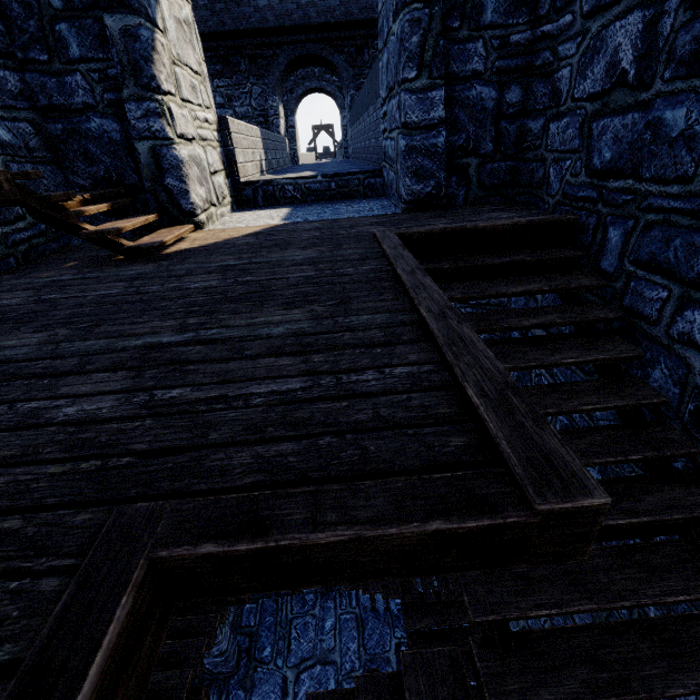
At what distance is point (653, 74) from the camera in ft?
9.04

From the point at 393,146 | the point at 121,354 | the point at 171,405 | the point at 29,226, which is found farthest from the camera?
the point at 393,146

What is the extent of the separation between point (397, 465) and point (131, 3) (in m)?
5.31

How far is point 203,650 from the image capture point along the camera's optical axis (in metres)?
3.86

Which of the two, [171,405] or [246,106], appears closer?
[171,405]

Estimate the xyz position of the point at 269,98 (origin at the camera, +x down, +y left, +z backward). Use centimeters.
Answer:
(-984, 314, -1394)

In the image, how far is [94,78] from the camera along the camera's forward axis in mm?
4135

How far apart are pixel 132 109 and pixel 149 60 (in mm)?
540

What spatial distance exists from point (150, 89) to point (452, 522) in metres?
5.23

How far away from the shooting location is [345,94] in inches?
589

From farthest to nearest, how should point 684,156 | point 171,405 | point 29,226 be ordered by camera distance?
point 29,226, point 684,156, point 171,405

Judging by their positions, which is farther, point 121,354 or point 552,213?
point 552,213

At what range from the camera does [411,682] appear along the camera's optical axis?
2.06m

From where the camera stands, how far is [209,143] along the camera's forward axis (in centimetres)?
555

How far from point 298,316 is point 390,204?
4.49 meters

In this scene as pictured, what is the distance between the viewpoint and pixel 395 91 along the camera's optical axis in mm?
4685

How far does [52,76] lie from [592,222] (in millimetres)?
6156

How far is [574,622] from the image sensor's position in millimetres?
4541

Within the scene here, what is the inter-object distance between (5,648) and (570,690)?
2.50 metres

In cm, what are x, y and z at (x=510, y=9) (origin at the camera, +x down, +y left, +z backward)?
(-386, -182, -402)

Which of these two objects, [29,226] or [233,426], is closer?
[233,426]

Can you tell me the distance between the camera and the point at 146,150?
4290 millimetres

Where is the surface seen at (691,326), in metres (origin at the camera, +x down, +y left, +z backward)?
(-0.17, -2.55, -2.64)
